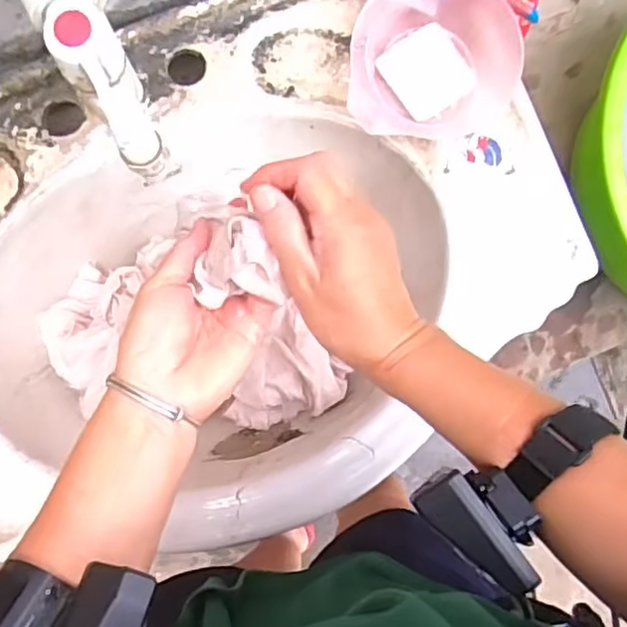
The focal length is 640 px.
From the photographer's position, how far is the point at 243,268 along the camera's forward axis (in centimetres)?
36.1

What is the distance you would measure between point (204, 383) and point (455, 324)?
0.779ft

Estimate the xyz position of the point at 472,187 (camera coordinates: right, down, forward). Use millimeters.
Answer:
(131, -104, 538)

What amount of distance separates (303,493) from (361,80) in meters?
0.325

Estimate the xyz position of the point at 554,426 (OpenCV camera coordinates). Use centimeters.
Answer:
(12.4, 5.8, 33.5)

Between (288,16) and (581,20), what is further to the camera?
(581,20)

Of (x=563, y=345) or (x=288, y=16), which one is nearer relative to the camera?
(x=288, y=16)

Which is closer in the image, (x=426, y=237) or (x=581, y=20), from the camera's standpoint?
(x=426, y=237)

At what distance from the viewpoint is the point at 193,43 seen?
513mm

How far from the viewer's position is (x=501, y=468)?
0.340 m

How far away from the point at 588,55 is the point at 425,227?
16.85 inches

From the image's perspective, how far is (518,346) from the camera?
792mm

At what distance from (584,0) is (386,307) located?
0.629 meters

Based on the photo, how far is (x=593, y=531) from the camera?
12.37 inches

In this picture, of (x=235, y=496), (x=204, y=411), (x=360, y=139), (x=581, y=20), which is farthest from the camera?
(x=581, y=20)

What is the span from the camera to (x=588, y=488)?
1.048 ft

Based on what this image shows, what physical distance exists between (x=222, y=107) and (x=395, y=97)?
14.1 cm

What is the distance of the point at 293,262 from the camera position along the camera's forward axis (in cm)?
36.3

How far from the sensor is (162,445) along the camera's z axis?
355mm

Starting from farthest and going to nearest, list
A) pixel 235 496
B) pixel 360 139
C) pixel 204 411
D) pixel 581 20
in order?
pixel 581 20 > pixel 360 139 > pixel 235 496 > pixel 204 411

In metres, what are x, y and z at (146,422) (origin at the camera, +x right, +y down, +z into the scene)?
(-0.092, 0.060, 0.353)

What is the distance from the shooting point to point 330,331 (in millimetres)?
371

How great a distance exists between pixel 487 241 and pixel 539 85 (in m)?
0.353
